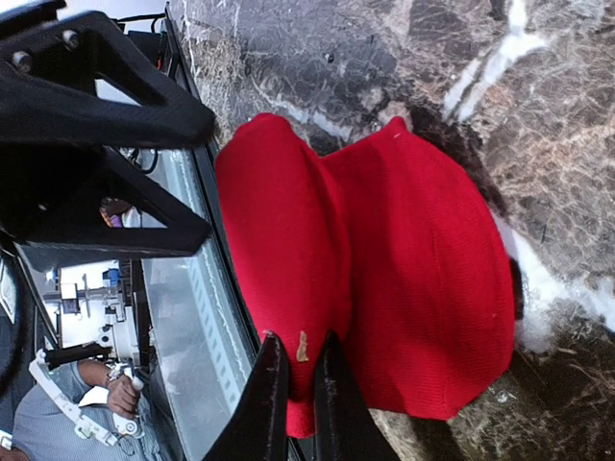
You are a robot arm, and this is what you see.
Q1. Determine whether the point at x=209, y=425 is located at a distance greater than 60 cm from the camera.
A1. Nope.

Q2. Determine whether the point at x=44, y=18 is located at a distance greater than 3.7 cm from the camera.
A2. Yep.

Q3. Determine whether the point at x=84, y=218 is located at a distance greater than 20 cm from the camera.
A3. Nope.

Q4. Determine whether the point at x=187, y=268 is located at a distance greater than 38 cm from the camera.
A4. Nope.

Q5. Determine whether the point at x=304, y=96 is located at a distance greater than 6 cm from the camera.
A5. Yep.

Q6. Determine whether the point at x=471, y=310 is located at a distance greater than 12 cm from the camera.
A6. Nope.

